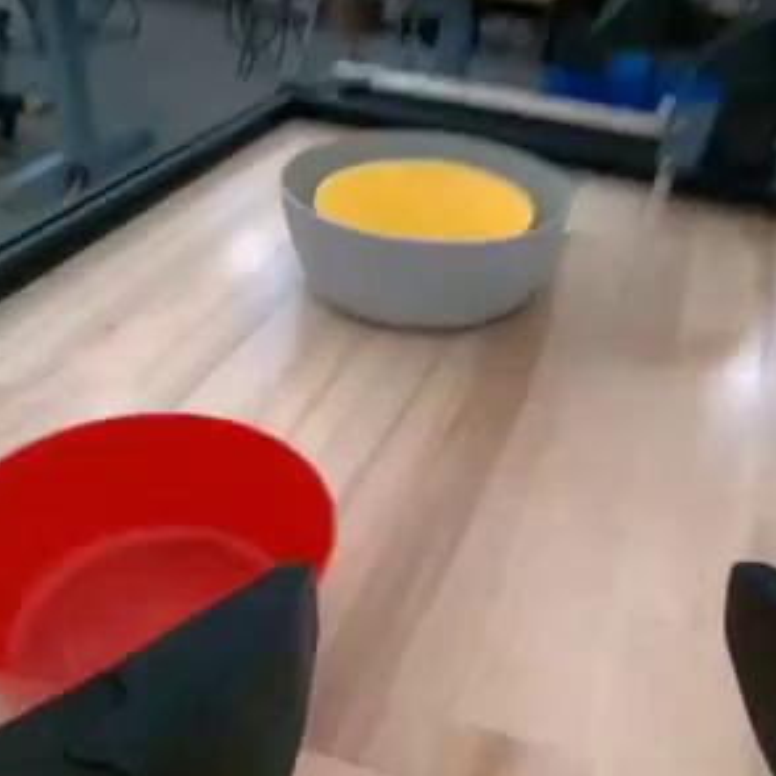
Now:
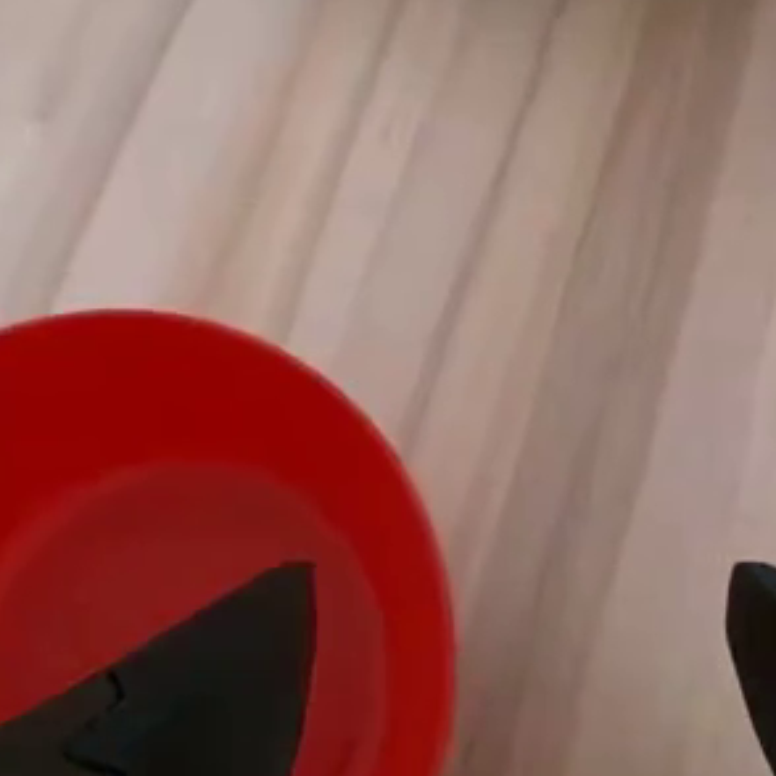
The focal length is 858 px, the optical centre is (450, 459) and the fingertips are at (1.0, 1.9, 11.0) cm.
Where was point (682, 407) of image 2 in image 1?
[474, 539]
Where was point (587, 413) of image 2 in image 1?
[421, 536]
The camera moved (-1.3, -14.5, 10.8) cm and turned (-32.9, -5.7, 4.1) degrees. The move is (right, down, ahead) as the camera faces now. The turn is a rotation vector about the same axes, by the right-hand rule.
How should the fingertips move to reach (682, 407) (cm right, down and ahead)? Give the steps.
Match in image 1: (474, 539)
Lens distortion: small
Corrected for the turn = (474, 539) rotated by (32.9, 5.7, -4.1) degrees = (558, 3)
Disparity in y = 3 − 407 = -404 px
Pixels from centre = 3 − 459 = -456 px
Depth = (focal length × move down − pixels from centre × move ahead) ÷ disparity = (858 × (-14.5) − (-456) × 10.8) ÷ (-404) = (-12441 − (-4924.8)) ÷ (-404) = -7516.2 ÷ (-404) = 18.6 cm
Right of the camera = (x − centre x) × depth ÷ focal length = (682 − 450) × 18.6 ÷ 858 = 5.0 cm
Down from the camera = (y − centre y) × depth ÷ focal length = (407 − 459) × 18.6 ÷ 858 = -1.1 cm
Offset = (right, down, depth) − fingertips = (5.0, -1.1, 18.6) − (1.0, 1.9, 11.0) = (4.0, -3.0, 7.6) cm
Is that point where the fingertips would close? no
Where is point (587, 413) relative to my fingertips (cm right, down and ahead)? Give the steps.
Match in image 1: (421, 536)
Lens distortion: small
Corrected for the turn = (421, 536) rotated by (32.9, 5.7, -4.1) degrees = (497, 6)
Disparity in y = 6 − 413 = -407 px
Pixels from centre = 6 − 459 = -453 px
Depth = (focal length × move down − pixels from centre × move ahead) ÷ disparity = (858 × (-14.5) − (-453) × 10.8) ÷ (-407) = (-12441 − (-4892.4)) ÷ (-407) = -7548.6 ÷ (-407) = 18.5 cm
Right of the camera = (x − centre x) × depth ÷ focal length = (587 − 450) × 18.5 ÷ 858 = 3.0 cm
Down from the camera = (y − centre y) × depth ÷ focal length = (413 − 459) × 18.5 ÷ 858 = -1.0 cm
Offset = (right, down, depth) − fingertips = (3.0, -1.0, 18.5) − (1.0, 1.9, 11.0) = (2.0, -2.9, 7.5) cm
Is that point where the fingertips would close? no
